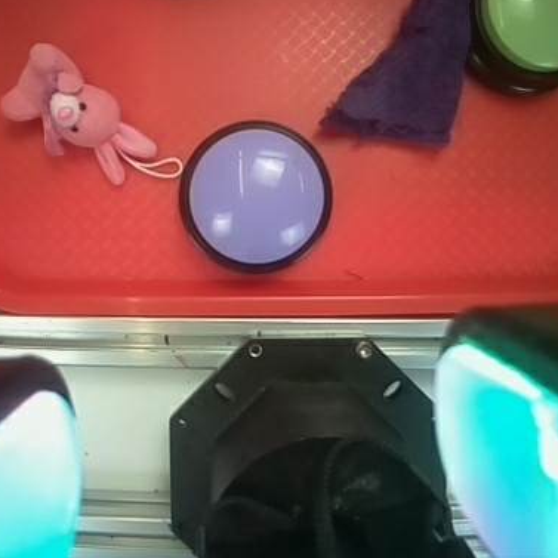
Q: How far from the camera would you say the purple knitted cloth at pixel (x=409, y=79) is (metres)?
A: 0.274
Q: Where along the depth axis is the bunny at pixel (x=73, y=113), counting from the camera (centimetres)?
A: 25.2
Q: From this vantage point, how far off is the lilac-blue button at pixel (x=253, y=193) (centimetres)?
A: 25.5
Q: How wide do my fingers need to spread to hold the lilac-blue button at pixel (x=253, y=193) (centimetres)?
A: 8.0
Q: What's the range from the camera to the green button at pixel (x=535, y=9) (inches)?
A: 10.5
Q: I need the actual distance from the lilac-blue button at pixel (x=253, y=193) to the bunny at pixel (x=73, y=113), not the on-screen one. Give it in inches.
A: 4.1
